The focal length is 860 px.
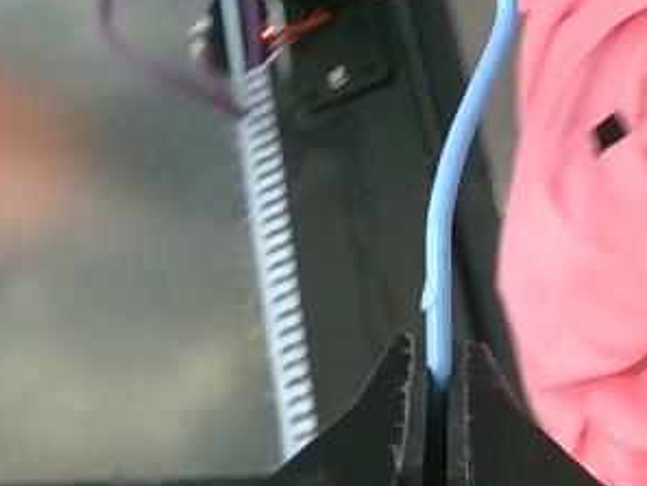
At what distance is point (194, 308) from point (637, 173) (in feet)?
0.96

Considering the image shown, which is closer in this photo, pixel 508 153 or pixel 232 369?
pixel 508 153

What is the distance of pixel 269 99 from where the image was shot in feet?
1.96

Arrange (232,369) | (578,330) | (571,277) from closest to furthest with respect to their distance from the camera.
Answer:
1. (578,330)
2. (571,277)
3. (232,369)

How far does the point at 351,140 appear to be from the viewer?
55.2 cm

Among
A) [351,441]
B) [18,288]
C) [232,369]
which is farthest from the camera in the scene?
[18,288]

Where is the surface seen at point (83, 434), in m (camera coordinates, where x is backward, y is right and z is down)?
(-0.583, -0.153, 0.125)

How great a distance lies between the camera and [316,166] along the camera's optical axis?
557mm

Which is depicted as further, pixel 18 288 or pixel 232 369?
pixel 18 288

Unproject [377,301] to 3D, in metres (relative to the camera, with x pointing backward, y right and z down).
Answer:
(-0.505, 0.033, 0.035)

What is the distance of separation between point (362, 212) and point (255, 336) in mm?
101

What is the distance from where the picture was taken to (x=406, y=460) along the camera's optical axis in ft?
0.29

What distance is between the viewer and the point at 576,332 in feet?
1.30

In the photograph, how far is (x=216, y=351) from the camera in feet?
1.81

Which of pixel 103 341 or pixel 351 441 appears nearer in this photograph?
pixel 351 441

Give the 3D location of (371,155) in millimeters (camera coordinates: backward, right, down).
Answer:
(-541, 31, -55)

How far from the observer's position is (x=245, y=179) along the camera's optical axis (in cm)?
58.6

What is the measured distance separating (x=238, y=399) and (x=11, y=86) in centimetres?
36.4

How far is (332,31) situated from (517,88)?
143mm

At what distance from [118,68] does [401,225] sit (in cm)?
29.1

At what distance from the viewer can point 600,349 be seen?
381 mm

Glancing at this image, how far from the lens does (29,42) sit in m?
0.75

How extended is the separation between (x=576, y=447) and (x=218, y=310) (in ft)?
0.82
